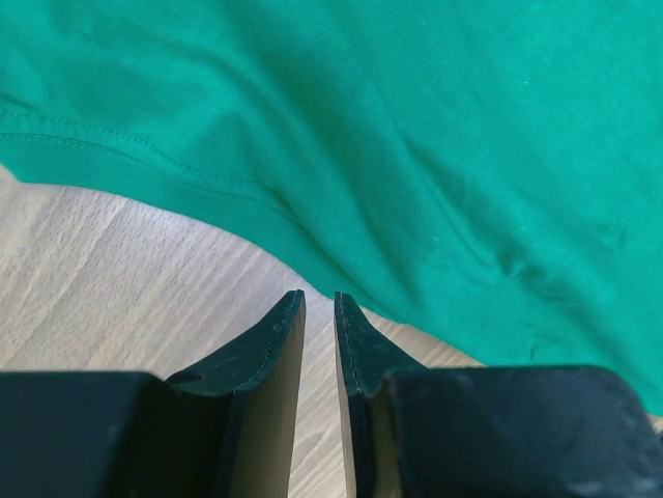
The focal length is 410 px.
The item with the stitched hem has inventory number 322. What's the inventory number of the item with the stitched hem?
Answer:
322
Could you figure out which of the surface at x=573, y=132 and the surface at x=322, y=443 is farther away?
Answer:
The surface at x=322, y=443 is deeper.
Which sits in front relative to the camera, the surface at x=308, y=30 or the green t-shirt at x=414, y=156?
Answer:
The surface at x=308, y=30 is in front.
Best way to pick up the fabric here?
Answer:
Pinch the hem edge and lift gently.
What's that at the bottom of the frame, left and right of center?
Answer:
Those are the two dark fingers of the gripper.
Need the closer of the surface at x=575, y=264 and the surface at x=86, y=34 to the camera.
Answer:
The surface at x=86, y=34 is nearer the lens.
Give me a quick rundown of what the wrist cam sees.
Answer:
A piece of green fabric with a stitched hem and some soft folds covers the upper part of the view. It lies on a light wood-grain surface. Two dark gripper fingers come in from the bottom, with their tips near the fabric's edge.
